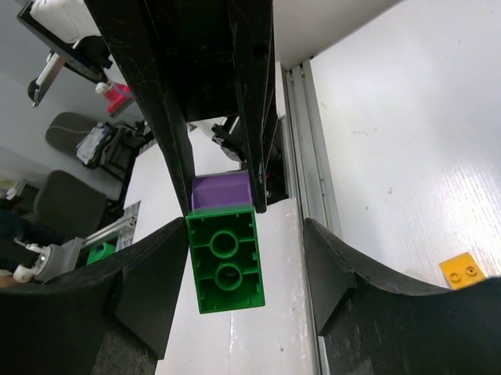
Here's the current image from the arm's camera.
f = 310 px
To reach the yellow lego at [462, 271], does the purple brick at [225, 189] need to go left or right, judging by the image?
Right.
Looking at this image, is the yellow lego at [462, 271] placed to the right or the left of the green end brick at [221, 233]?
Right.
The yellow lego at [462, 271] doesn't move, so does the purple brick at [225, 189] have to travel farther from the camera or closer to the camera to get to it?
Farther.
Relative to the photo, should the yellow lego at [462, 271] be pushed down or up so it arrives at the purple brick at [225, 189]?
Up.
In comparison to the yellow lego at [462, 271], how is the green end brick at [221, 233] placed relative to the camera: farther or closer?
Closer.
